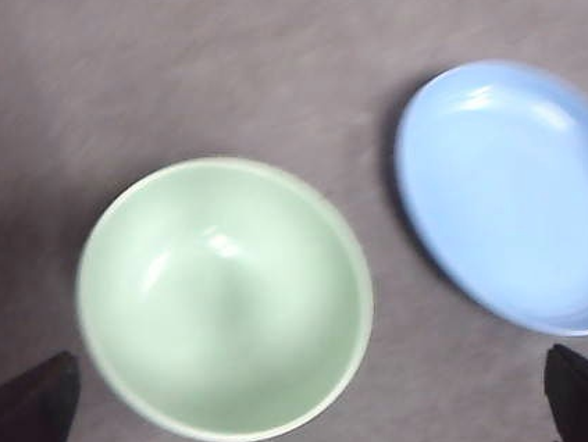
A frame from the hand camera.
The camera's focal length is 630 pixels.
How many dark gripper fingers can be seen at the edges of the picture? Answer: Two
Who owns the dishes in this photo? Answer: Can't tell from the photo
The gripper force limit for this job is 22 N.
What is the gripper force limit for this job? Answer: 22 N
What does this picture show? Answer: A pale green bowl and a light blue dish sit on a greyish surface, with dark gripper tips at the bottom corners.
Compute the depth of the plate at x=530, y=199 in camera coordinates. Answer: 0.436 m.
How far away from the viewer does the point at x=464, y=113 sit? Answer: 0.450 m.
